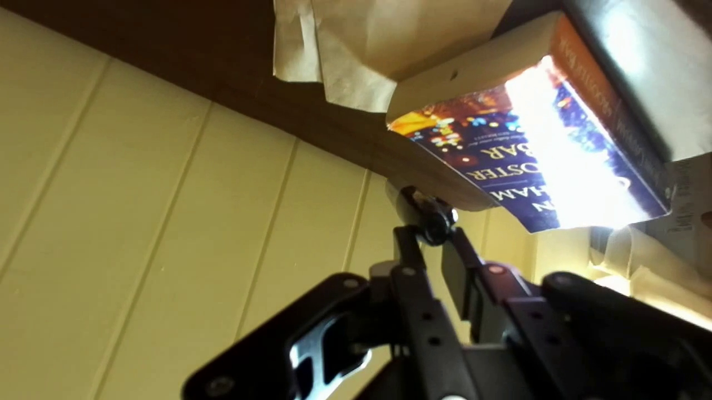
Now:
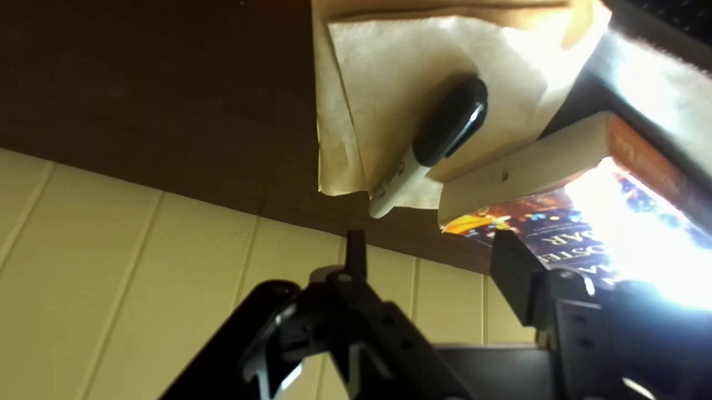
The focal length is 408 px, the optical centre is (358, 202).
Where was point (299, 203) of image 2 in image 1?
[254, 91]
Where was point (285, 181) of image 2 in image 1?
[239, 61]
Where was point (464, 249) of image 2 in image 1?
[411, 163]
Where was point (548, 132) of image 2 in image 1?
[502, 30]
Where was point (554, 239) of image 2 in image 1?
[492, 151]
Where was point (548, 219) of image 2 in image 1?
[488, 126]
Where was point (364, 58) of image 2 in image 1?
out of view
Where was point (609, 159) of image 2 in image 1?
[549, 58]
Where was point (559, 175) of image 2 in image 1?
[503, 73]
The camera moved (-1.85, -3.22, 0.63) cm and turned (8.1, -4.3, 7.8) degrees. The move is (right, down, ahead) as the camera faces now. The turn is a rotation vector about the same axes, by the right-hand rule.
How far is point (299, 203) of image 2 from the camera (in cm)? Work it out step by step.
In image 1: (254, 91)
Lens distortion: small
Without the rotation = (254, 91) rotated by (-8.1, 4.3, -7.8) degrees = (279, 165)
Parallax in y = 165 − 203 = -38 px
Pixels from centre = 165 − 202 = -37 px
Depth = (focal length × move down − pixels from centre × move ahead) / parallax = (408 × (-3.22) − (-37) × 0.63) / (-38) = (-1313.76 − (-23.31)) / (-38) = -1290.45 / (-38) = 34.0 cm
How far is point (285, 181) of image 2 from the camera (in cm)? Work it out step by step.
In image 1: (239, 61)
Lens distortion: small
Without the rotation = (239, 61) rotated by (-8.1, 4.3, -7.8) degrees = (262, 139)
Parallax in y = 139 − 181 = -42 px
Pixels from centre = 139 − 202 = -63 px
Depth = (focal length × move down − pixels from centre × move ahead) / parallax = (408 × (-3.22) − (-63) × 0.63) / (-42) = (-1313.76 − (-39.69)) / (-42) = -1274.07 / (-42) = 30.3 cm
